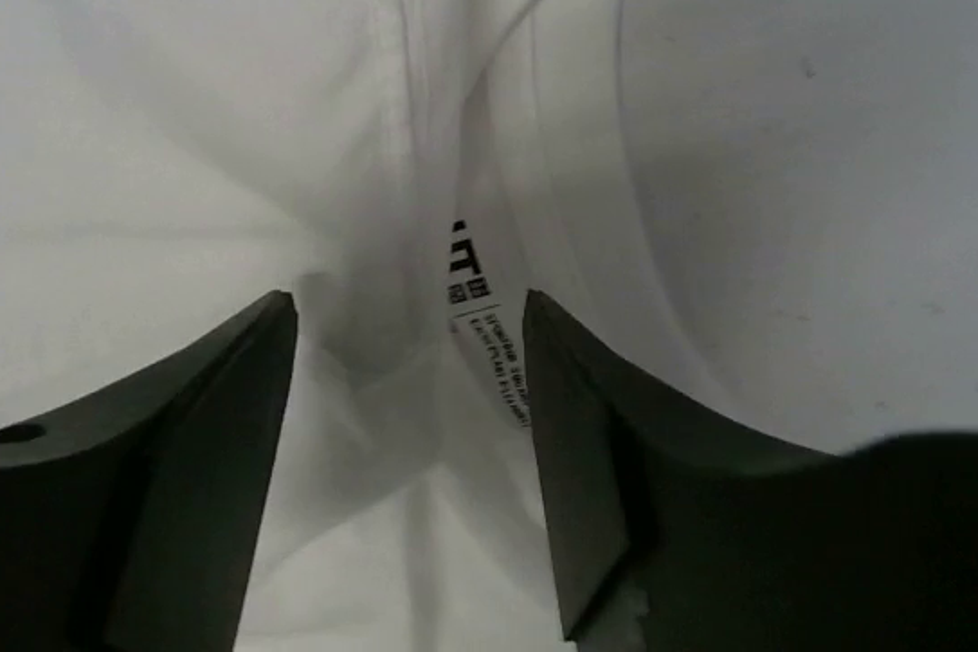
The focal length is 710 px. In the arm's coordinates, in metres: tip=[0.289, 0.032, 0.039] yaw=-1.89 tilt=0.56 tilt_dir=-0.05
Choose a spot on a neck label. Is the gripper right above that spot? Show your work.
Neck label: at (483, 310)
Going straight down, the gripper lands at: (429, 264)
Error right in the picture ≈ 0.013 m
Error up in the picture ≈ -0.014 m
Picture right, in the arm's axes = (cos(yaw), sin(yaw)) = (cos(-1.89), sin(-1.89)) = (-0.314, -0.949)
Picture up, in the arm's axes = (-sin(yaw), cos(yaw)) = (0.949, -0.314)
Move = error right × picture right + error up × picture up = 0.013 × (-0.314, -0.949) + (-0.014) × (0.949, -0.314) = (-0.017, -0.008) m
Goal = tip + move = (0.289, 0.032) + (-0.017, -0.008) = (0.272, 0.024) m
Length of the move = √((-0.017)² + (-0.008)²) = 0.019 m
Lined up (within 0.02 m)? 0.019 < 0.02, so yes
